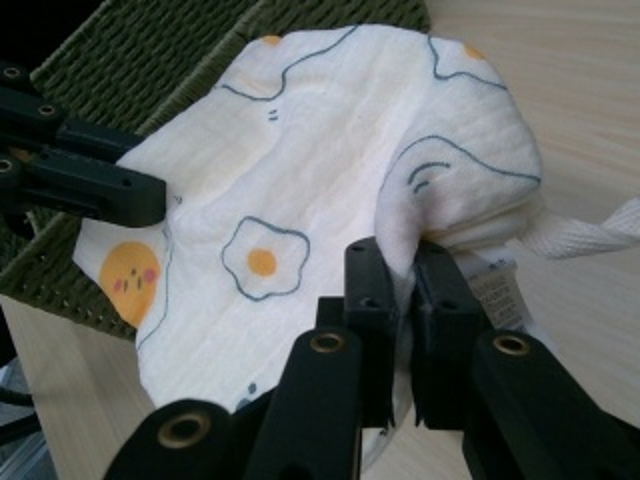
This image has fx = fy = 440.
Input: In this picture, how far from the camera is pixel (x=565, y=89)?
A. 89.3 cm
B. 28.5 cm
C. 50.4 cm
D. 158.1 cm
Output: B
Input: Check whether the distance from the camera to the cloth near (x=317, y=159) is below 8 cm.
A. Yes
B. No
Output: B
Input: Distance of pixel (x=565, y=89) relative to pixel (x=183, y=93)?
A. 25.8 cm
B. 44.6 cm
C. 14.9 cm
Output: A
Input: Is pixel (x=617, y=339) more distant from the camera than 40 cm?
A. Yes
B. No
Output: B
